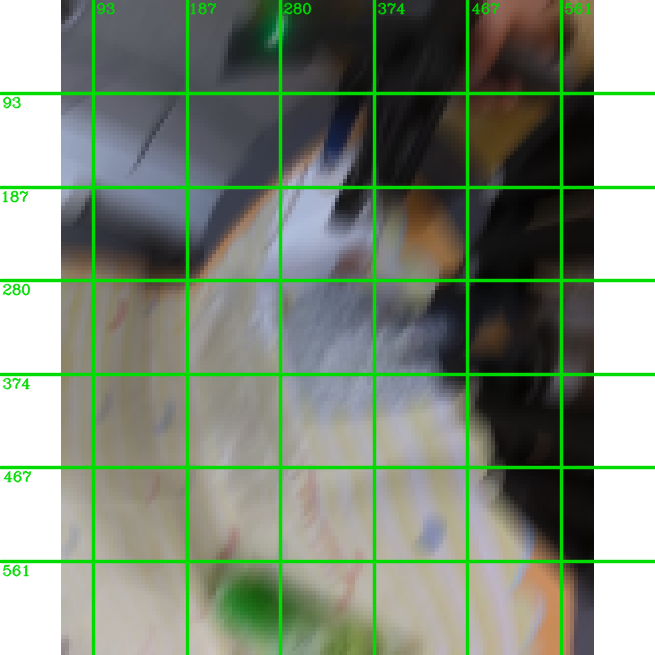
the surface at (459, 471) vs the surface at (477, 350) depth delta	0.050m
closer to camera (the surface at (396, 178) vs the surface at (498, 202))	the surface at (498, 202)
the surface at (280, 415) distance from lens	0.219m
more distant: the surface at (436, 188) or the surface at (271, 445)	the surface at (271, 445)
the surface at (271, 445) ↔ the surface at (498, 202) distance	0.218m
